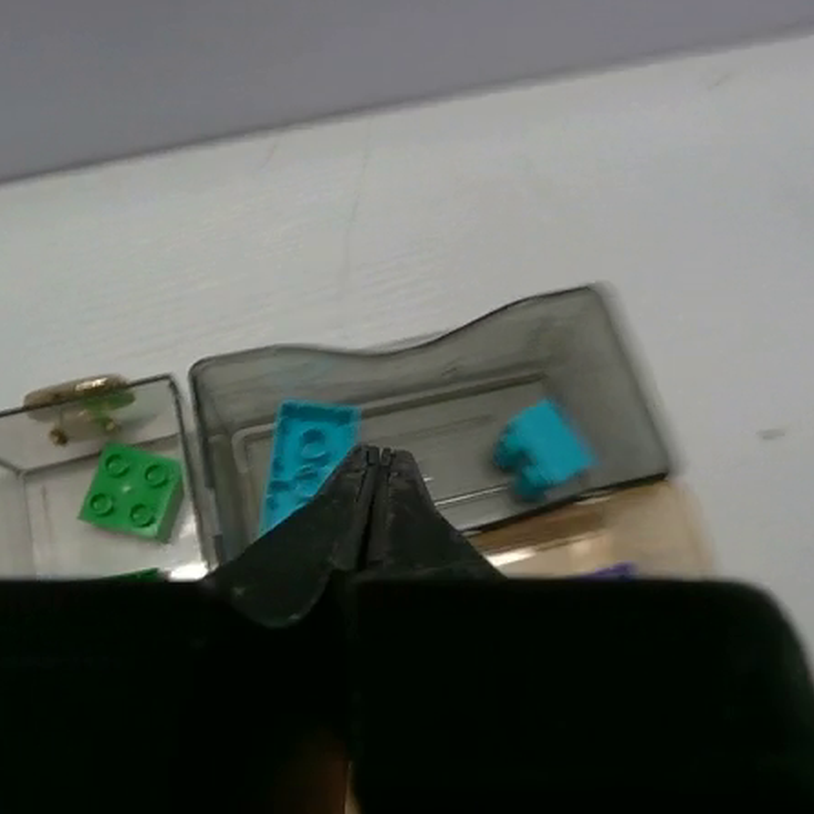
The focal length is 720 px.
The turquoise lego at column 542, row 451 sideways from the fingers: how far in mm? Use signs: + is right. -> +59
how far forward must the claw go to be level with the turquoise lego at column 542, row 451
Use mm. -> 77
